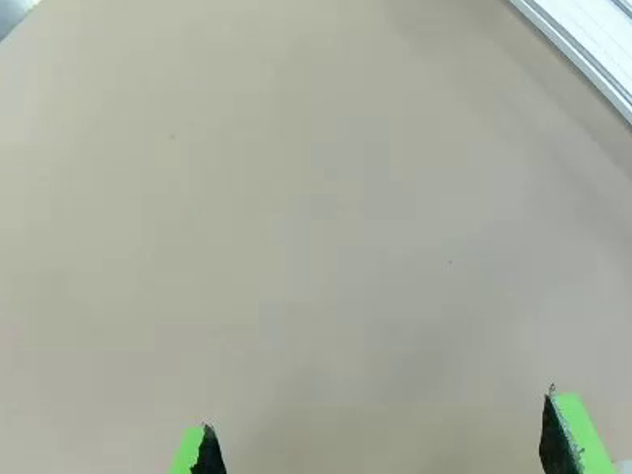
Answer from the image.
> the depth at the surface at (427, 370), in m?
Approx. 0.238 m.
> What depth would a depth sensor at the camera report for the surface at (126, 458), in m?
Approx. 0.263 m.
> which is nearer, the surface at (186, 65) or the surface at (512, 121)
The surface at (512, 121).
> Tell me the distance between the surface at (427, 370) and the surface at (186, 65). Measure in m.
Approx. 0.184 m.
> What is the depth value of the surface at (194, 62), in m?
Approx. 0.281 m.
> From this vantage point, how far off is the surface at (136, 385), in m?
Approx. 0.267 m.
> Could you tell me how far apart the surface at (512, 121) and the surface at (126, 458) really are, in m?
Approx. 0.238 m.
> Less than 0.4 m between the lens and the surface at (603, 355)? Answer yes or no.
Yes.
